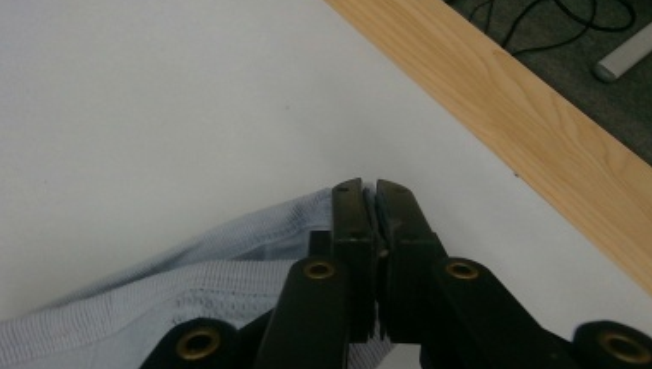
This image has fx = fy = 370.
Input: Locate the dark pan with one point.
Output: Not in this picture
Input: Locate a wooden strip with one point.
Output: x=534, y=134
